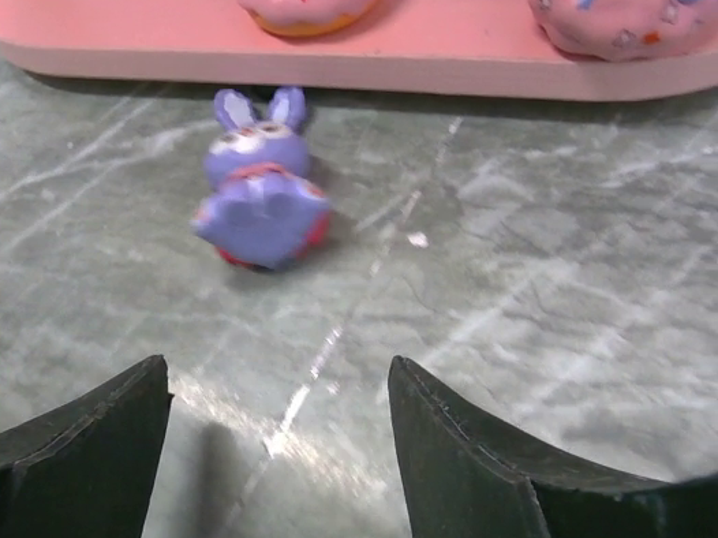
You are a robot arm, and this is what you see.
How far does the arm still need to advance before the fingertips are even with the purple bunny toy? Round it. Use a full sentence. Along where the gripper points, the separation between its tips and the purple bunny toy is 2 in.
